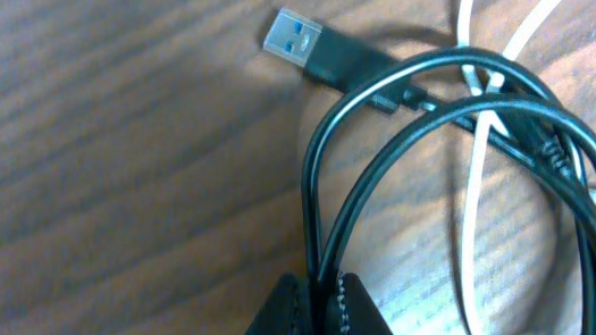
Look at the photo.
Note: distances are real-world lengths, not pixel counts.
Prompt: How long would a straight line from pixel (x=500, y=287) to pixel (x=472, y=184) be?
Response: 1.2 inches

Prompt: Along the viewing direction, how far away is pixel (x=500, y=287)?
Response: 4.0 inches

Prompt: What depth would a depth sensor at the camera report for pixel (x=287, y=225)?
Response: 3.9 inches

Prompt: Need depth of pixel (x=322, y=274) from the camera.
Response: 3.6 inches

